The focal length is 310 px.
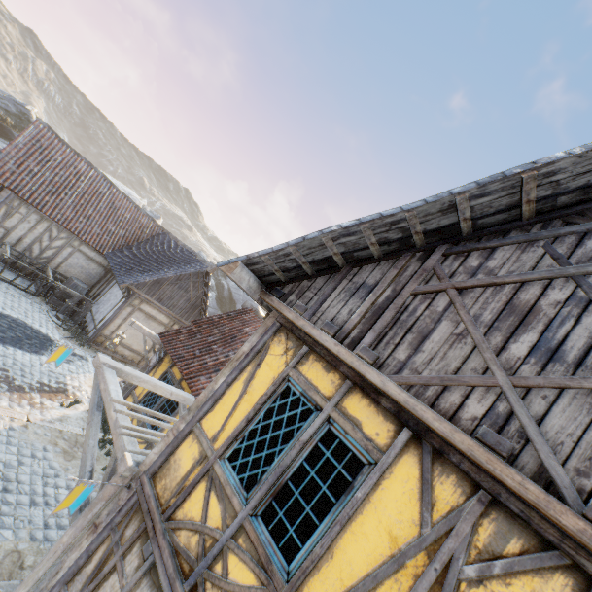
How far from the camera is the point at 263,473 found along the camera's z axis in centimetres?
344

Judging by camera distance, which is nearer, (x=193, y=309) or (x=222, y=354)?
(x=222, y=354)

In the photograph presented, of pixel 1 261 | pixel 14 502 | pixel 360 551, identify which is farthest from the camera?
pixel 1 261

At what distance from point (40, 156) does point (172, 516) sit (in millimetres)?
17473

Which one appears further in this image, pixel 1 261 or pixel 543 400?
pixel 1 261

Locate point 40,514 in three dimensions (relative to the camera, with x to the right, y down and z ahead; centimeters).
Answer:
(-500, 429, 608)

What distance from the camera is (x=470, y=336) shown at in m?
2.90

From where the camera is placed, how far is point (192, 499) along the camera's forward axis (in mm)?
3698

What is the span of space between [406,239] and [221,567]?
401cm

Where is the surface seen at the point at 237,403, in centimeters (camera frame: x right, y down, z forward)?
(-77, 143, 412)

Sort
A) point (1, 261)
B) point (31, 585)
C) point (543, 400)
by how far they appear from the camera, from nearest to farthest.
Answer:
point (543, 400) < point (31, 585) < point (1, 261)

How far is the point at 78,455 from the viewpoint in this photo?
7986 mm

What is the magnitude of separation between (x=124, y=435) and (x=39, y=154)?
1592 centimetres

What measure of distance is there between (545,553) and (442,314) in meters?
1.90

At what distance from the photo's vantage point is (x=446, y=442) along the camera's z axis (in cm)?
270

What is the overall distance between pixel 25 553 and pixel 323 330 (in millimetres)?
6620

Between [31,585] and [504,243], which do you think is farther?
[31,585]

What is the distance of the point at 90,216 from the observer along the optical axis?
15903mm

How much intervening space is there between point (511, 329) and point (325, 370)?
6.42 ft

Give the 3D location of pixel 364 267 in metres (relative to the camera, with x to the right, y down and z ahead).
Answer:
(0.88, -0.36, 4.02)

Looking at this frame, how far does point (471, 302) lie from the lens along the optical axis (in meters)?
3.07

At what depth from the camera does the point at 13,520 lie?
5.65 m

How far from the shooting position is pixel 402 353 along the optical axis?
3.14 m
